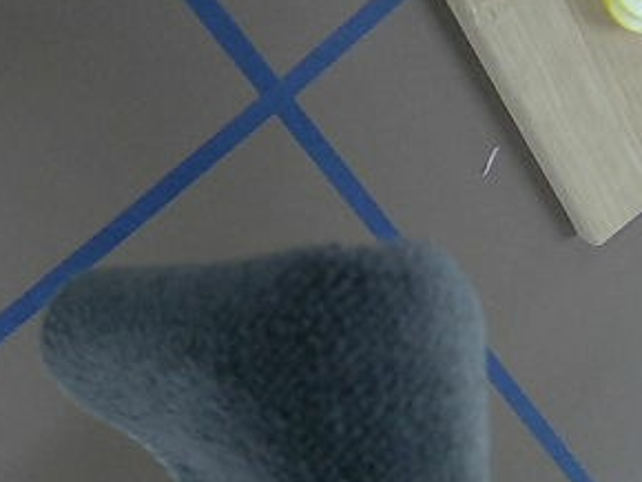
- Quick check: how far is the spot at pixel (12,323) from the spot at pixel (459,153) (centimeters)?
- around 20.8 cm
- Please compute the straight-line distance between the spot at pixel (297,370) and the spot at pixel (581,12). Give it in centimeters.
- around 36.3 cm
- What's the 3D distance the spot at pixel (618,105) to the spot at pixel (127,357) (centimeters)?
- around 37.5 cm
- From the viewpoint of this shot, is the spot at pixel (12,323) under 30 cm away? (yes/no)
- no
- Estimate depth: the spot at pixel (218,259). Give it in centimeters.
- around 44.7 cm
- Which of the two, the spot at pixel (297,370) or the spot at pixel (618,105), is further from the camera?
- the spot at pixel (618,105)
